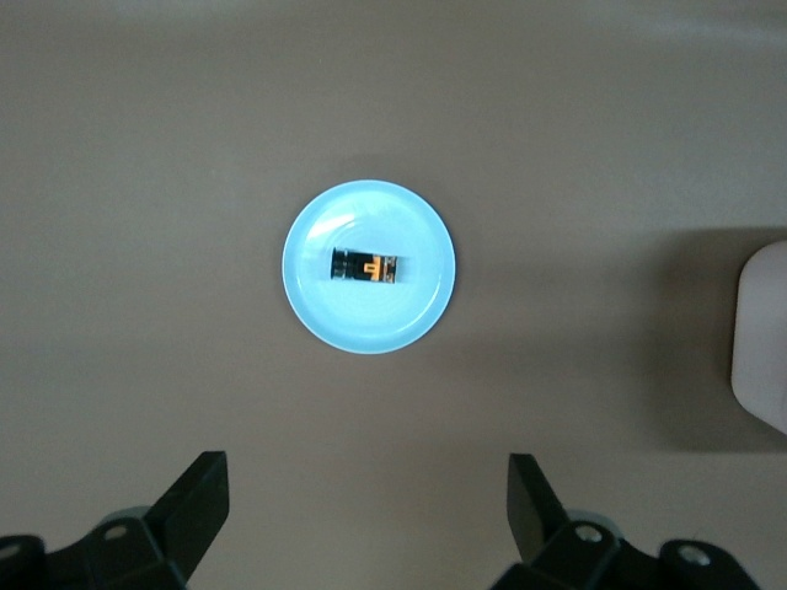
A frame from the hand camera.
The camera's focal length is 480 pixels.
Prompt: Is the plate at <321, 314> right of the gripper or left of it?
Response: Left.

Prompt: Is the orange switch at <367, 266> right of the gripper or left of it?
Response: Left.

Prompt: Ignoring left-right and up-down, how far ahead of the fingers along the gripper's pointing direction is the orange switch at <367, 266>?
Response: Approximately 13.1 inches.

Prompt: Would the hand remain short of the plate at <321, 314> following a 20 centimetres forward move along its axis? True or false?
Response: True.

